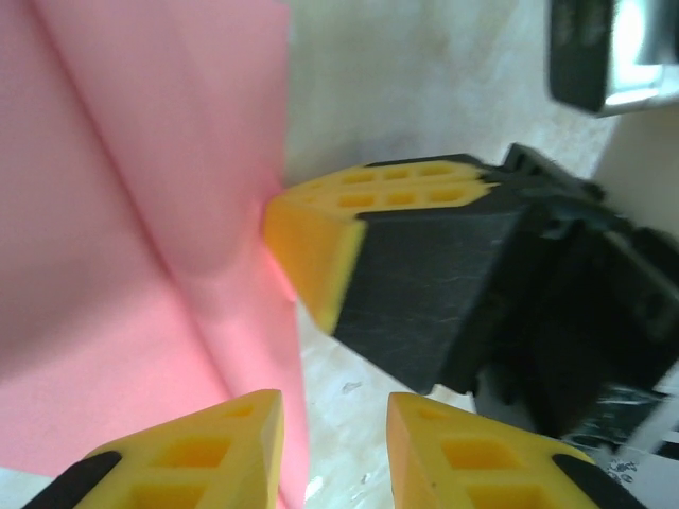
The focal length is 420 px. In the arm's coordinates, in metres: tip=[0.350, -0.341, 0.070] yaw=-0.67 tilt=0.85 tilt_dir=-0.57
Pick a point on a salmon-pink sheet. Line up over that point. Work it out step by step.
Salmon-pink sheet: at (146, 308)
Where the gripper would land: (216, 333)
Error right in the picture ~ -0.017 m
Error up in the picture ~ 0.013 m
Picture right, in the arm's axes = (cos(yaw), sin(yaw)) = (cos(-0.67), sin(-0.67)) = (0.784, -0.621)
Picture up, in the arm's axes = (-sin(yaw), cos(yaw)) = (0.621, 0.784)
Move = error right * picture right + error up * picture up = -0.017 * (0.784, -0.621) + 0.013 * (0.621, 0.784) = (-0.005, 0.021) m
Goal = tip + move = (0.350, -0.341) + (-0.005, 0.021) = (0.345, -0.320) m
Distance to move = sqrt((-0.005)**2 + 0.021**2) = 0.022 m
Lined up before moving (within 0.02 m)? 0.022 >= 0.02, so no
